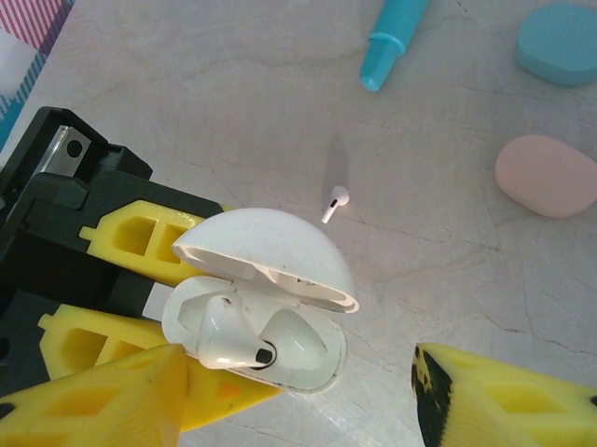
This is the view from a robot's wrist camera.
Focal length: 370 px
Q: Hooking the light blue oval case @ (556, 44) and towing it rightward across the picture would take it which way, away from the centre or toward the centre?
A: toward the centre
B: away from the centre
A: B
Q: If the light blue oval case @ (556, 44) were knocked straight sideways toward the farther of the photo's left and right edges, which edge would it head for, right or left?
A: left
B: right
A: A
